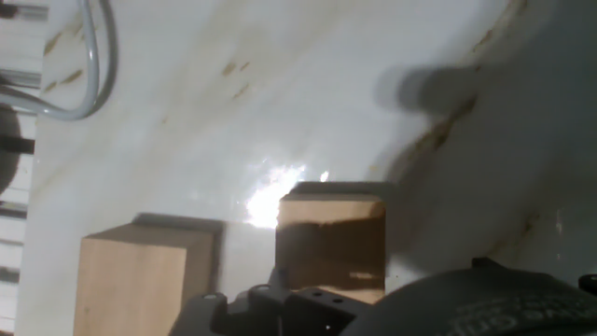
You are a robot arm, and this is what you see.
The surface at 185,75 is 0.0 cm above the work surface.
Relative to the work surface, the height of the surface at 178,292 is 5.8 cm.
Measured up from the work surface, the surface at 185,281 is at 5.4 cm.
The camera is 27.8 cm above the work surface.
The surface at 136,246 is 5.8 cm above the work surface.
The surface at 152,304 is 5.8 cm above the work surface.
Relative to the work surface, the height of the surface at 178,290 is 5.8 cm.
